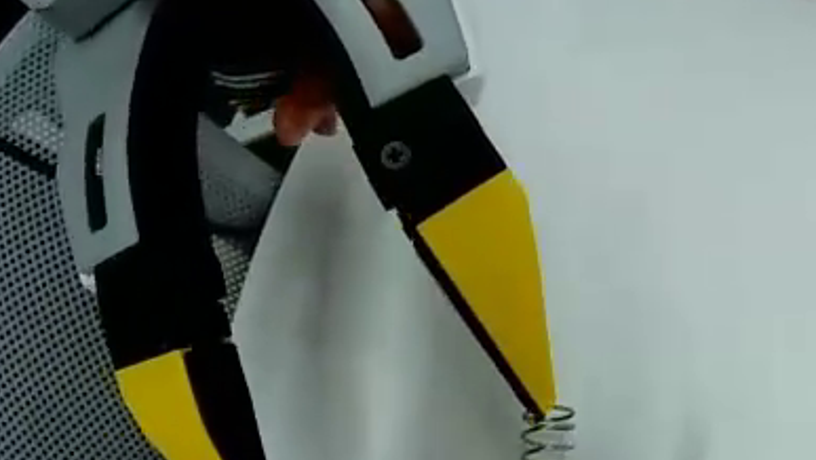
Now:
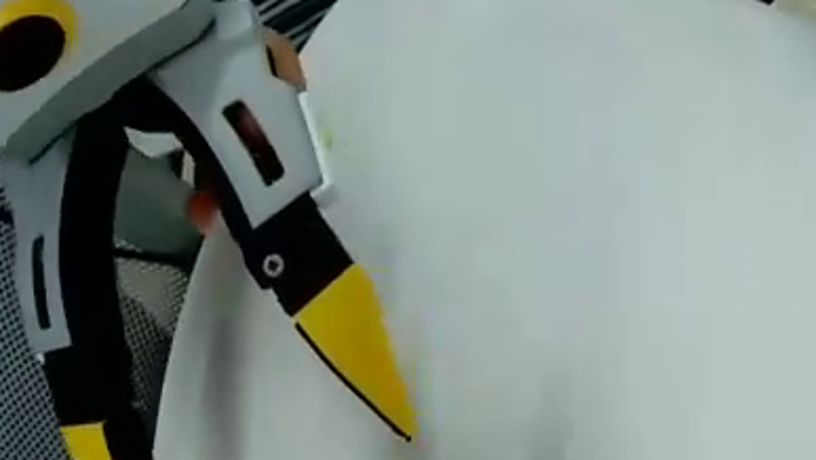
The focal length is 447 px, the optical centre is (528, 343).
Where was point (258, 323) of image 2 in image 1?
[337, 298]
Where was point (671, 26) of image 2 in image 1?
[722, 11]
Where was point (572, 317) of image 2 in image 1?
[692, 275]
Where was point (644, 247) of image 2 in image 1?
[747, 208]
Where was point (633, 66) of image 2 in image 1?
[698, 45]
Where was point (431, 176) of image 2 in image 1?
[523, 142]
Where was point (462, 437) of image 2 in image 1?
[594, 406]
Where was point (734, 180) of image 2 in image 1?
[812, 148]
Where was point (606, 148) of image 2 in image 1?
[692, 117]
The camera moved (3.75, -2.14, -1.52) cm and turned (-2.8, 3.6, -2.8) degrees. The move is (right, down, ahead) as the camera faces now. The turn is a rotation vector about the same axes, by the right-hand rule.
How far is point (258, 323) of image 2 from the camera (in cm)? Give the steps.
In image 1: (337, 298)
Lens distortion: too large to triangulate
Depth by eye ≈ 17.9 cm
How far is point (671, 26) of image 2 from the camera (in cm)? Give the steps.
In image 1: (722, 11)
Lens distortion: too large to triangulate
Depth by eye ≈ 25.2 cm
